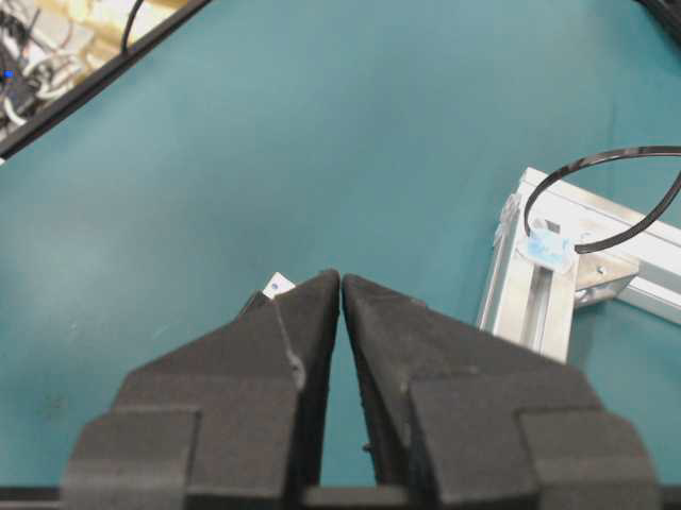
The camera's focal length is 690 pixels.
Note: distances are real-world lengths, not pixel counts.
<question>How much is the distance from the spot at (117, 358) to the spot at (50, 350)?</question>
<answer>23 millimeters.</answer>
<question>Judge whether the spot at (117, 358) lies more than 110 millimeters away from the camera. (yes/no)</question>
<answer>Yes.</answer>
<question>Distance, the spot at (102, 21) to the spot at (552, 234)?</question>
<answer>250 millimeters.</answer>
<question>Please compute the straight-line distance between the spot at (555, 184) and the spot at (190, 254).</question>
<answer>165 millimeters.</answer>
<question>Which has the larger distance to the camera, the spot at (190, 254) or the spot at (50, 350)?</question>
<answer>The spot at (190, 254).</answer>
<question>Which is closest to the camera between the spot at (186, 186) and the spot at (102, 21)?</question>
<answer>The spot at (186, 186).</answer>
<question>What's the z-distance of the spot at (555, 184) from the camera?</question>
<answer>313 millimeters.</answer>
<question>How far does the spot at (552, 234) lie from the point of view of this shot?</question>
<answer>286 millimeters.</answer>
